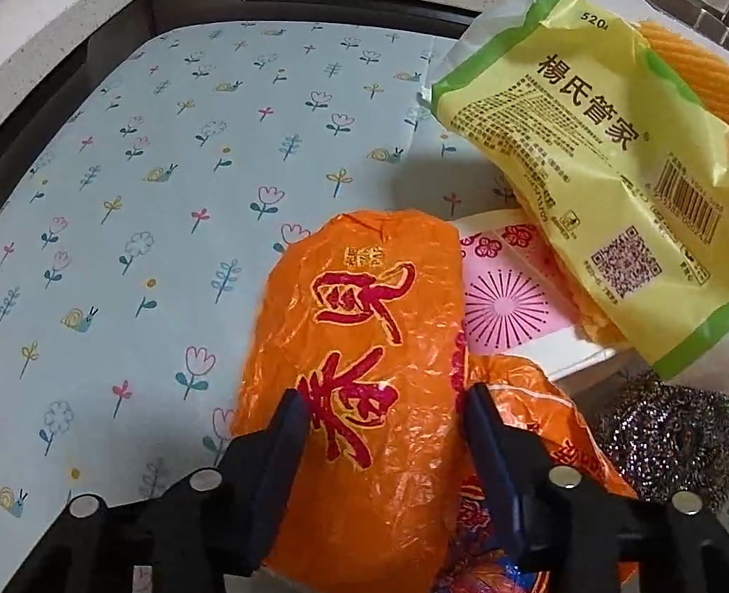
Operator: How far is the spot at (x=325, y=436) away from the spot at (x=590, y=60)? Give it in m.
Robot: 0.165
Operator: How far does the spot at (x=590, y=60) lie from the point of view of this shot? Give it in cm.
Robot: 13.4
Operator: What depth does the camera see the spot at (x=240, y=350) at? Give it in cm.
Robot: 17.7
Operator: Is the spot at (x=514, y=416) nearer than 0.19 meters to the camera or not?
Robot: Yes
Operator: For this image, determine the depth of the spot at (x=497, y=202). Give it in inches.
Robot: 9.0
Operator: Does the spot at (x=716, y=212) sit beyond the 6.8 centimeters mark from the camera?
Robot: Yes
